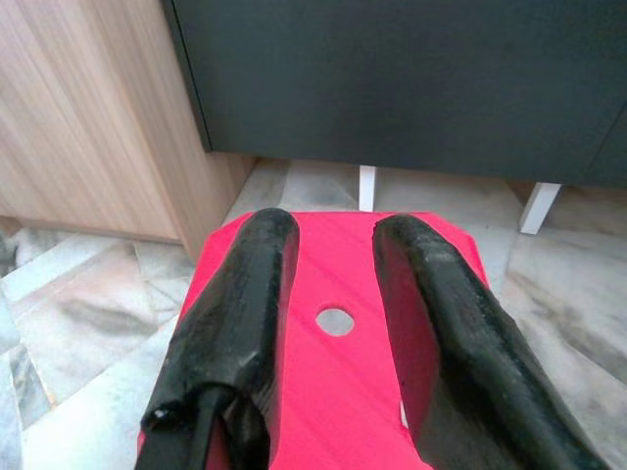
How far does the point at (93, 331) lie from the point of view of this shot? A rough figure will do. about 82 cm
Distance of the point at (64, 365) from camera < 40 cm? no
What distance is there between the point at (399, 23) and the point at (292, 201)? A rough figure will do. about 55 cm
